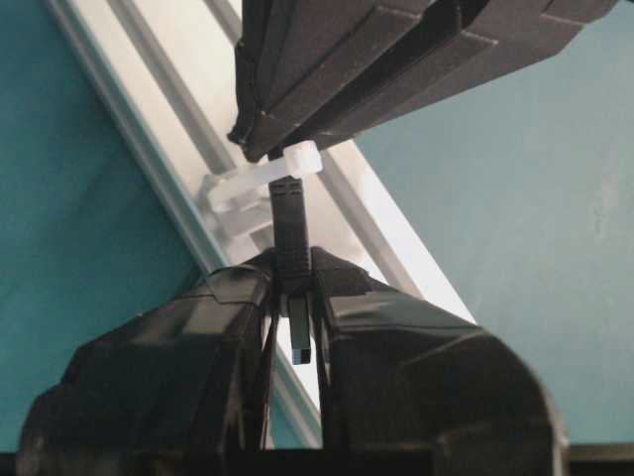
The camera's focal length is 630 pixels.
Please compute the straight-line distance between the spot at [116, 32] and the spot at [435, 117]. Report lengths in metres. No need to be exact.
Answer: 0.12
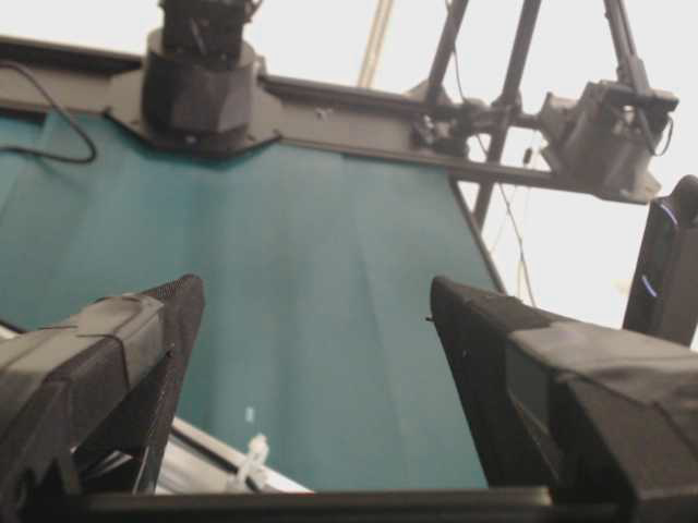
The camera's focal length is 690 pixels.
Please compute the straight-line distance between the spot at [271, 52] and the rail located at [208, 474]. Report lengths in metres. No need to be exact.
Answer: 1.26
